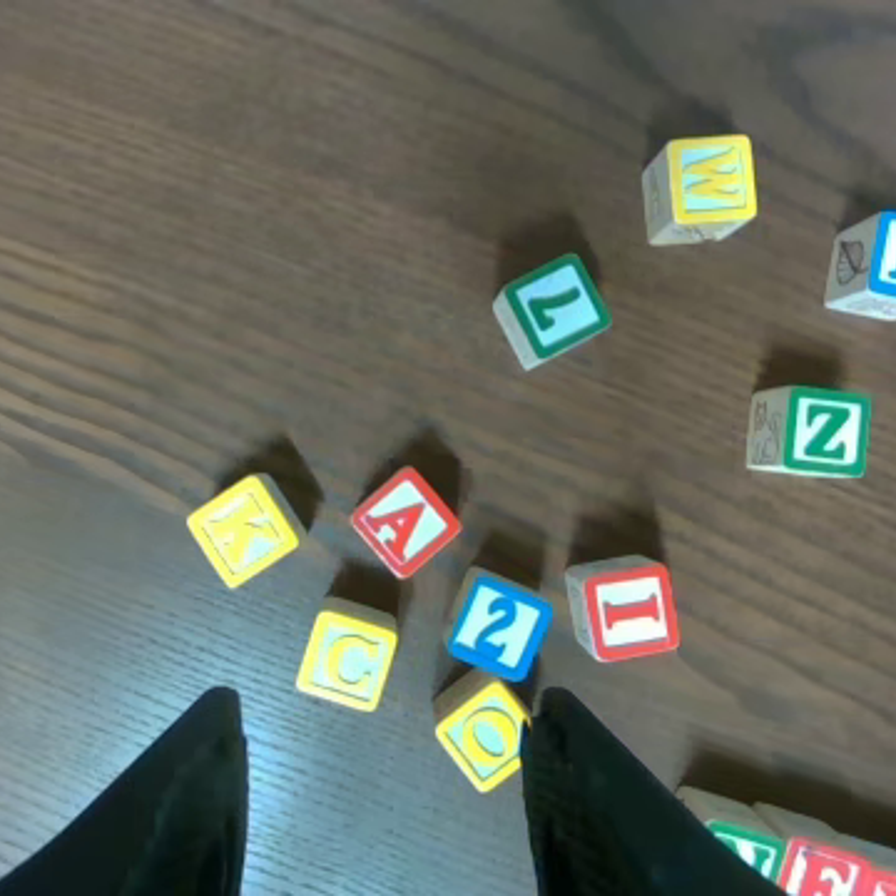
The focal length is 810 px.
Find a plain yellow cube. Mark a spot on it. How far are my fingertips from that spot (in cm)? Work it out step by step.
Where the fingertips would meet: at (370, 735), depth ≈ 9.5 cm
Plain yellow cube: at (481, 713), depth ≈ 28.4 cm
Forward = object depth - fingertip depth = 28.4 - 9.5 = 18.9 cm
Right of the fingertips ≈ 3.7 cm
Down from the fingertips ≈ 5.9 cm
Straight-line distance = sqrt(forward^2 + right^2 + down^2) = sqrt(18.9^2 + 3.7^2 + 5.9^2) = 20.1 cm
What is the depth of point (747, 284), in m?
0.32
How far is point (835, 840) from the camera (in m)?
0.29
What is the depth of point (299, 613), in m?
0.32
